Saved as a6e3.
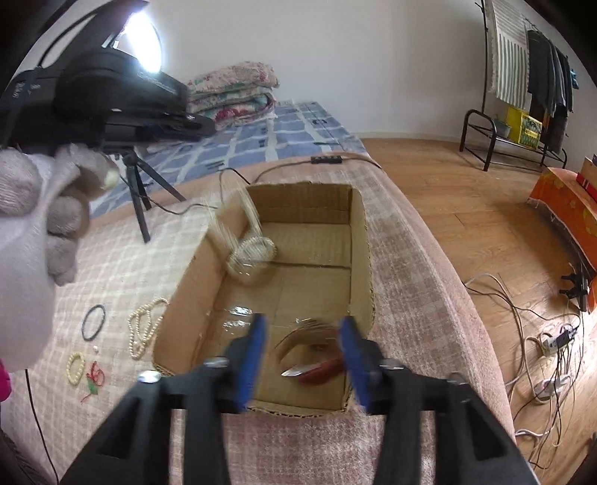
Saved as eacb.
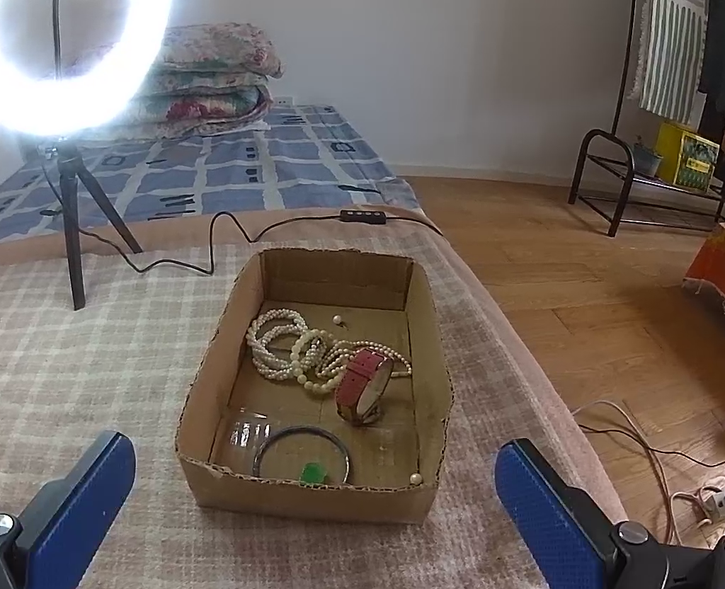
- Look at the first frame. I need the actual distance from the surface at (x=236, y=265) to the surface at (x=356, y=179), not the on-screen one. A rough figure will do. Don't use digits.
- Twenty-eight centimetres.
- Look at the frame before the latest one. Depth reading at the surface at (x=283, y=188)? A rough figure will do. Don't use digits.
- Thirty centimetres.
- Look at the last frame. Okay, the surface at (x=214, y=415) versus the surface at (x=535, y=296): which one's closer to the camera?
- The surface at (x=214, y=415).
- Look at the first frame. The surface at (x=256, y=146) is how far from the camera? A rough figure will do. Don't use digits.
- Sixty-seven centimetres.
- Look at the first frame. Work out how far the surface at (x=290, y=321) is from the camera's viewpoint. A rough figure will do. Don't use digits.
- Twenty-three centimetres.
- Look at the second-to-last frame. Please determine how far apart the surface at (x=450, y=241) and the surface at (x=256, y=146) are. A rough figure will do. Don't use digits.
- Seventy-seven centimetres.
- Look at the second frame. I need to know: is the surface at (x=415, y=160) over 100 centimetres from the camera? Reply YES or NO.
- YES.
